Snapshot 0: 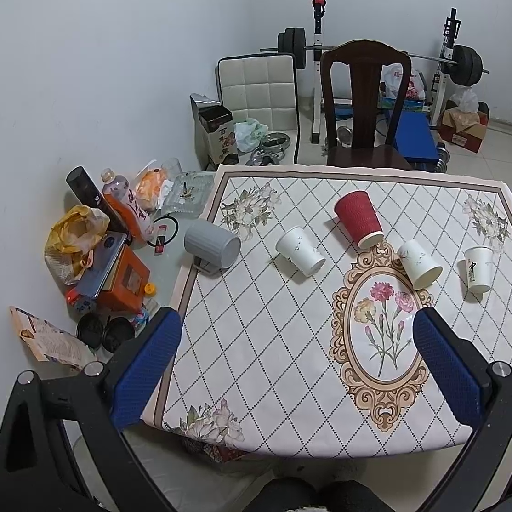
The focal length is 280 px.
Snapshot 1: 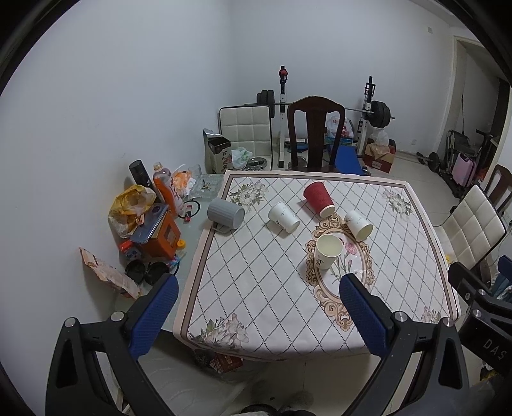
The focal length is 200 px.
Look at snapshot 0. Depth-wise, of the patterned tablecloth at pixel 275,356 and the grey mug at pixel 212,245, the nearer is the patterned tablecloth.
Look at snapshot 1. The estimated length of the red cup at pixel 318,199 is 13 cm.
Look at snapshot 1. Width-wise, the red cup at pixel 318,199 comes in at 8 cm.
